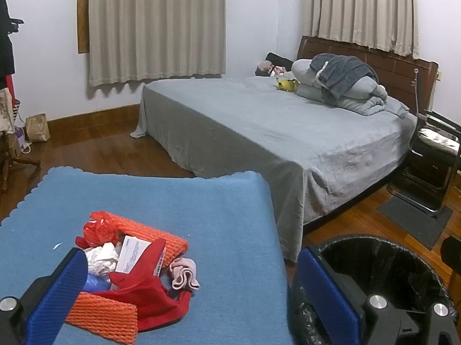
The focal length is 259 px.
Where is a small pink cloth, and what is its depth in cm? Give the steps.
Position in the image: (184, 273)
Opposite edges: (170, 276), (196, 273)
Size in the image = sqrt((196 - 170)**2 + (276 - 273)**2) = 26 px
Physical size ~ 3.7 cm
Depth = focal length * physical size / size in the image = 259 * 3.7 / 26 = 36.9 cm
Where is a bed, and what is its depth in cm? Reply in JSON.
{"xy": [277, 132], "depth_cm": 108.1}
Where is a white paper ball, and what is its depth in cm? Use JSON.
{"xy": [101, 258], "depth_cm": 32.9}
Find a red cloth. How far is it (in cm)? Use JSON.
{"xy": [150, 300], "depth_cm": 29.1}
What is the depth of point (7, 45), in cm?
106.1
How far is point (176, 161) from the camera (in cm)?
183.5
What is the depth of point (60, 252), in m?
0.418
